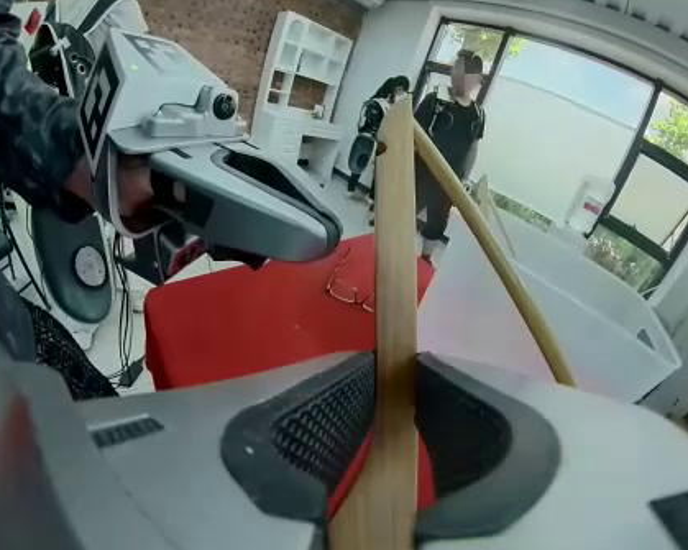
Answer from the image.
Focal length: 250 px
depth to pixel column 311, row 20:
7ft
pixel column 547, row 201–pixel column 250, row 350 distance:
10ft
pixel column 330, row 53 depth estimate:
9ft
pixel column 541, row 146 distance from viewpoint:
6ft
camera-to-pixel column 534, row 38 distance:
5ft
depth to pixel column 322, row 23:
8ft
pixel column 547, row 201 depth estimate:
7ft
